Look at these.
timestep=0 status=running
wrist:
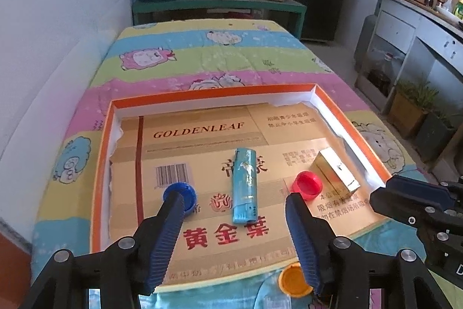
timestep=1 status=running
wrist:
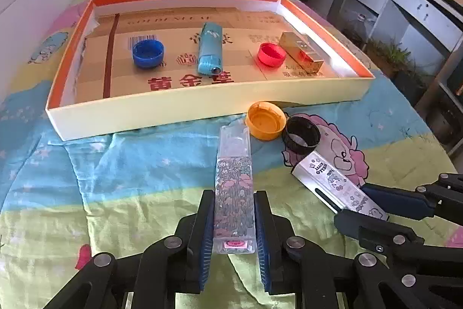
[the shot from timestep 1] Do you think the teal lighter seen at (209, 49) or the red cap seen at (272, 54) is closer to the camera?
the teal lighter
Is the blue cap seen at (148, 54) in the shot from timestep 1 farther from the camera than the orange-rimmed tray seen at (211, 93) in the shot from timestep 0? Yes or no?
no
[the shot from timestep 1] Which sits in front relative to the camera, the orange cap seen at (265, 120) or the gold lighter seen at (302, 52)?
the orange cap
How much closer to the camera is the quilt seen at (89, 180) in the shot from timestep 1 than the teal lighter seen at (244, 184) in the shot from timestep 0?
9.3 centimeters
